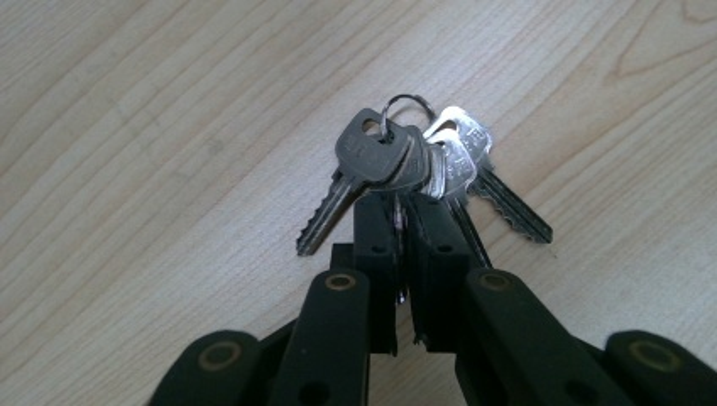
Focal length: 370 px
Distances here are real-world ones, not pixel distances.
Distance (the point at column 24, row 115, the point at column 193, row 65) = 67 mm
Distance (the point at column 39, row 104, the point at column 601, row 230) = 200 mm
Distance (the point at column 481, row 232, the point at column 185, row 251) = 98 mm
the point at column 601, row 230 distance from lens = 113 mm
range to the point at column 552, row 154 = 117 mm
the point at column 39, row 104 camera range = 135 mm
